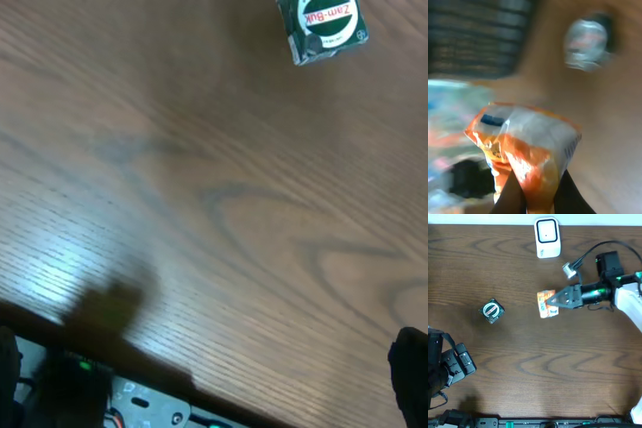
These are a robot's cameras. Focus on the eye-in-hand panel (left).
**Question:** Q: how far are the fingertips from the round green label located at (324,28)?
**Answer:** 31.4cm from the fingertips.

